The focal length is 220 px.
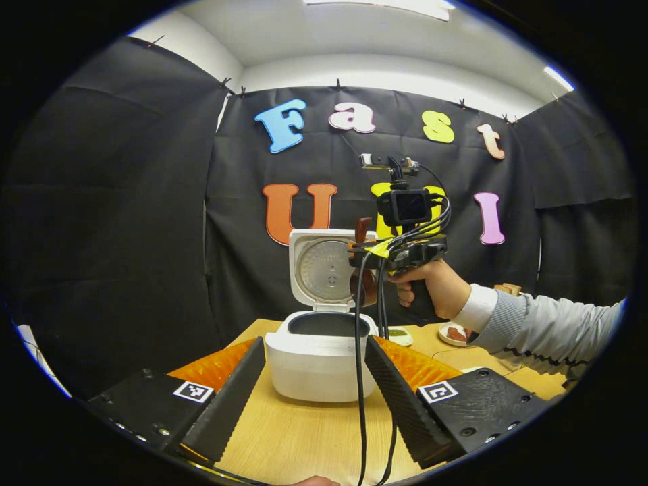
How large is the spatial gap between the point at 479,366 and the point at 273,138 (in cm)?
127.0

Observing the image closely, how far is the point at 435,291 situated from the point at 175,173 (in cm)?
93.7

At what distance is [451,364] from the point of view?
42.4 centimetres

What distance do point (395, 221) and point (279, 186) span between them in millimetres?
718

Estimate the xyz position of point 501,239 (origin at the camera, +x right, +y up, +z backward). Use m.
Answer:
(0.906, 0.024, -0.820)

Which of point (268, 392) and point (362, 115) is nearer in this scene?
point (268, 392)

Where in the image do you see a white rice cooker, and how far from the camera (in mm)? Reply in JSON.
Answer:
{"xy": [318, 368], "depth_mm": 283}

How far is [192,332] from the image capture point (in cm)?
73.7

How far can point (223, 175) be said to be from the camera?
861 mm

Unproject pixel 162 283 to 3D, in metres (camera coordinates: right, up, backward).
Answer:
(-0.611, -0.168, -0.632)

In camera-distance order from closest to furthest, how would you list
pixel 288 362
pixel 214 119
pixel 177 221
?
pixel 288 362, pixel 177 221, pixel 214 119

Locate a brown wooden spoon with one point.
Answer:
(364, 287)

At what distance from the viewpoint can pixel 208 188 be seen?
33.52 inches

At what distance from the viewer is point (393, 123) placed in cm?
85.5

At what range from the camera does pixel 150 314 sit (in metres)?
0.56

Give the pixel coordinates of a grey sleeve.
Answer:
(547, 324)

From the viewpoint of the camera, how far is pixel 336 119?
87.1 centimetres

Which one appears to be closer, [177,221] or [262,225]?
[177,221]

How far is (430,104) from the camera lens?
0.83m

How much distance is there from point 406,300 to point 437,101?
126.6 centimetres
